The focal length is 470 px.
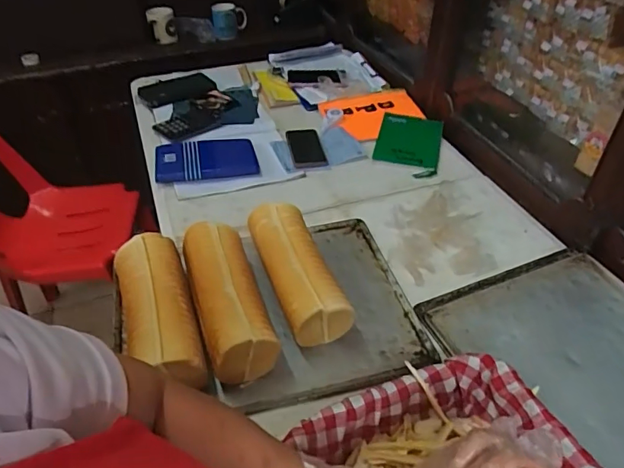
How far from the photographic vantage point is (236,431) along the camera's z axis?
36.6 centimetres

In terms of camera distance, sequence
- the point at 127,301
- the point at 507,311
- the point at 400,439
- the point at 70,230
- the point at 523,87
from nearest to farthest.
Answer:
the point at 400,439, the point at 127,301, the point at 507,311, the point at 523,87, the point at 70,230

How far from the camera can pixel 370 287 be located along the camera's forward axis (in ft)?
2.558

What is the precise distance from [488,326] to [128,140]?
117.6cm

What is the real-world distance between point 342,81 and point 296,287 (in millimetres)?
758

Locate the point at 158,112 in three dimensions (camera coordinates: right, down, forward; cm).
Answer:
(-36.1, -28.7, 111.1)

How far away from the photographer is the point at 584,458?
48.9 centimetres

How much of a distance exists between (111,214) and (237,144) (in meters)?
0.487

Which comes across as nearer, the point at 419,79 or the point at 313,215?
the point at 313,215

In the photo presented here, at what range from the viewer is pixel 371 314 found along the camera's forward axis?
740 millimetres

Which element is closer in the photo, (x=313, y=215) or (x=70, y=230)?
(x=313, y=215)

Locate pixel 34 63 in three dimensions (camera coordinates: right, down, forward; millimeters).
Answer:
(-769, -473, 1307)

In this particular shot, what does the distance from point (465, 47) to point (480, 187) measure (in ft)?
1.419

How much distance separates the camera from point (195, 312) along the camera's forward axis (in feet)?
2.100

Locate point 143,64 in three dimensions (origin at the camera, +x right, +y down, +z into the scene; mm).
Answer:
(-493, -495, 1377)

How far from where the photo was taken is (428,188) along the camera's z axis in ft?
3.173

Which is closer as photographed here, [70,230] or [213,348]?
[213,348]

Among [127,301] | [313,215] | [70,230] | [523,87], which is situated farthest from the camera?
[70,230]

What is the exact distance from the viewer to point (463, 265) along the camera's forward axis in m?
0.814

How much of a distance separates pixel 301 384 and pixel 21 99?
1209 millimetres

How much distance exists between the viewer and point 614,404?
2.016 feet

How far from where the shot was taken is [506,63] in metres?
1.040

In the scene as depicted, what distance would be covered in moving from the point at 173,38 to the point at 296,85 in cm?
49.1
